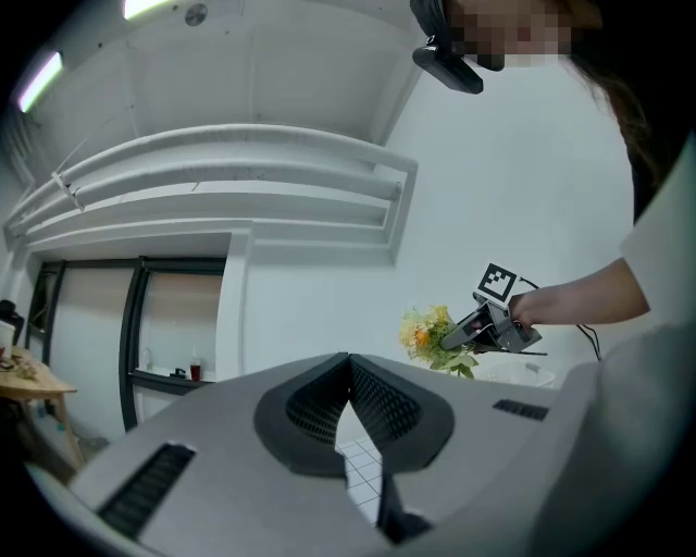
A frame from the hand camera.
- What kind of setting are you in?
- You are in an indoor room with white walls, large white pipes overhead and a dark-framed window.
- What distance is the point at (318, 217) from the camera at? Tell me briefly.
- Roughly 112.5 cm.
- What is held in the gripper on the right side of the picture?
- A bunch of flowers
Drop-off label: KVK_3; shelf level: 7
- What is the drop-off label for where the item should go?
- The drop-off label is KVK_3.
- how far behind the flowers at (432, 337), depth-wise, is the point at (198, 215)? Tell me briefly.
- I'd say 57.2 cm.
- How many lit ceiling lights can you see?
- Two
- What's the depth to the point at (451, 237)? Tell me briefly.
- Looks like 68.3 cm.
